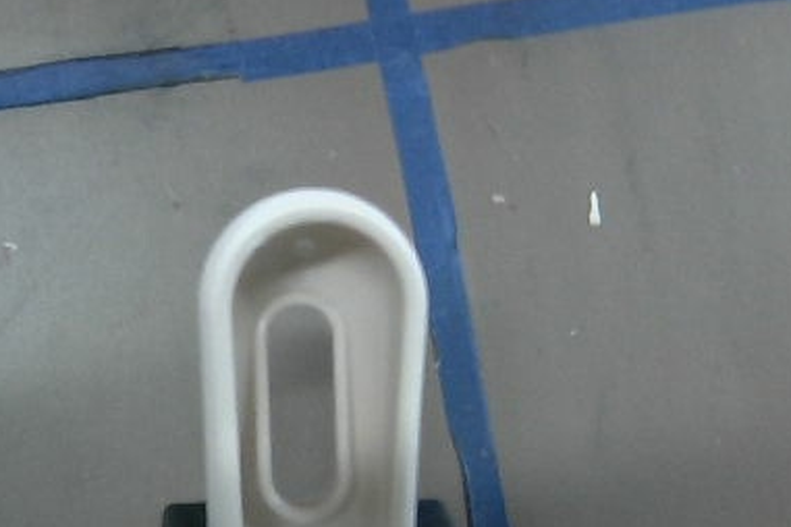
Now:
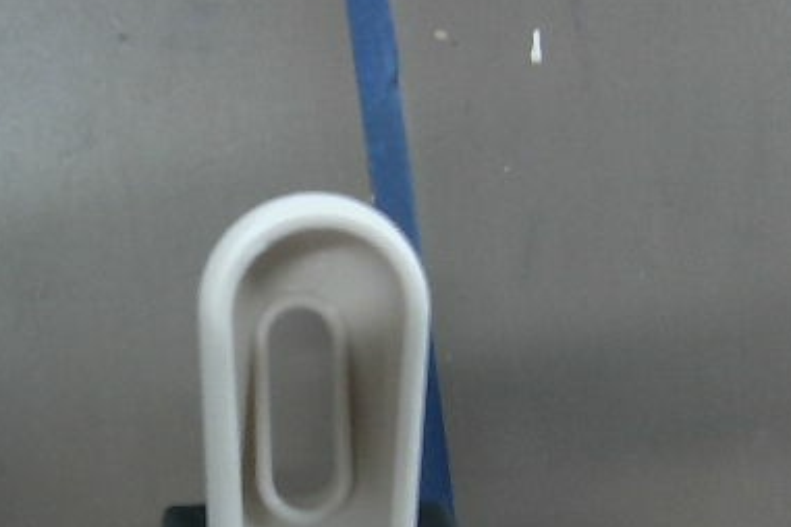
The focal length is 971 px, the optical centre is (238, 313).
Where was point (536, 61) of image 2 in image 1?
[595, 224]
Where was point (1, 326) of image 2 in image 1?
[47, 509]
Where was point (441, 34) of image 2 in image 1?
[498, 198]
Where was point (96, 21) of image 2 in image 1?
[149, 190]
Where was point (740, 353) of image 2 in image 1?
out of view
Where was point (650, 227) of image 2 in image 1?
[723, 389]
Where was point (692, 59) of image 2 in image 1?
[751, 218]
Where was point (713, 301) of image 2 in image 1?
out of view
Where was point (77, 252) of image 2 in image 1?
[129, 427]
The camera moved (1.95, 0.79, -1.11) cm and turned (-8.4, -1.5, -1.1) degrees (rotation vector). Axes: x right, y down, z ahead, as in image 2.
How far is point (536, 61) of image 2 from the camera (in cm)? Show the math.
In image 1: (595, 224)
Lens distortion: small
Without the rotation = (595, 224) rotated by (8.4, 1.5, 1.1) degrees = (636, 83)
Parallax in x = 636 - 536 = 100 px
Pixels from centre = 636 - 238 = 398 px
Depth = (focal length · move right - pixels from centre · move ahead) / parallax = (971 · 1.95 - 398 · (-1.11)) / 100 = (1893.45 - (-441.78)) / 100 = 2335.23 / 100 = 23.4 cm
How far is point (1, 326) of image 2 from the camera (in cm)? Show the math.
In image 1: (47, 509)
Lens distortion: small
Without the rotation = (47, 509) rotated by (8.4, 1.5, 1.1) degrees = (74, 360)
Parallax in x = 74 - 1 = 73 px
Pixels from centre = 74 - 238 = -164 px
Depth = (focal length · move right - pixels from centre · move ahead) / parallax = (971 · 1.95 - (-164) · (-1.11)) / 73 = (1893.45 - 182.04) / 73 = 1711.41 / 73 = 23.4 cm
